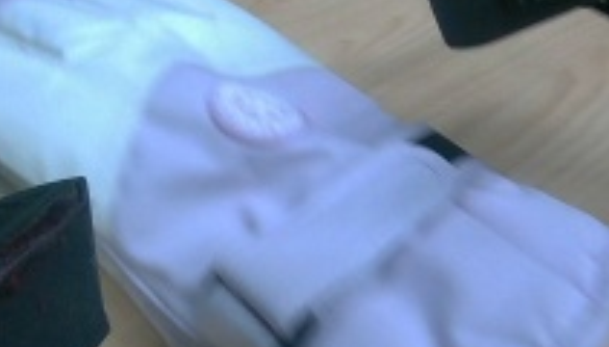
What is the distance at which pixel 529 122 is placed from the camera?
334mm

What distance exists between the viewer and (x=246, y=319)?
15.5 centimetres

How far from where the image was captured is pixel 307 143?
0.599 feet

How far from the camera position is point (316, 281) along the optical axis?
15.4 centimetres

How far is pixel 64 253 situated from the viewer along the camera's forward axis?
0.080 meters

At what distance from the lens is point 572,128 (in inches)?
13.18

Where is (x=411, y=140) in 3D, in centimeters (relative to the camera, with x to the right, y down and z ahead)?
(3.3, -1.0, 19.0)

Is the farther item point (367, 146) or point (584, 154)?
point (584, 154)

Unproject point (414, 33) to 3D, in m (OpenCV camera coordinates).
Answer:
(0.068, -0.086, 0.385)

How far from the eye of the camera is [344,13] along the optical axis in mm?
394

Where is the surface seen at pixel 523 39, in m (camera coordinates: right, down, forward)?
(0.143, -0.087, 0.399)

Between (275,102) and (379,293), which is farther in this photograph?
(275,102)

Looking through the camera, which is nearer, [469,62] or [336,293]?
[336,293]

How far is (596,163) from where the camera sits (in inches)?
12.40

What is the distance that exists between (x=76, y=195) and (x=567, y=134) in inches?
11.90

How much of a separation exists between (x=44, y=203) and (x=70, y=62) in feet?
0.437

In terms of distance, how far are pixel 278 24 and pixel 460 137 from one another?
12.9 centimetres

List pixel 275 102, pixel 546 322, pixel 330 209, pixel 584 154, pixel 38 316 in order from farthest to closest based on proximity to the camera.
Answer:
pixel 584 154, pixel 275 102, pixel 330 209, pixel 546 322, pixel 38 316

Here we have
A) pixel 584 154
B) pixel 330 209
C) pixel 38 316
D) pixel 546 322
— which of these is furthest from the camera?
pixel 584 154

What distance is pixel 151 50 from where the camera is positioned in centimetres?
20.7

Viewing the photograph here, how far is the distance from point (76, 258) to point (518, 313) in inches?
4.12

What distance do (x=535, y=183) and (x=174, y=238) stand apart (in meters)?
0.191

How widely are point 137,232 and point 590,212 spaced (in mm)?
212
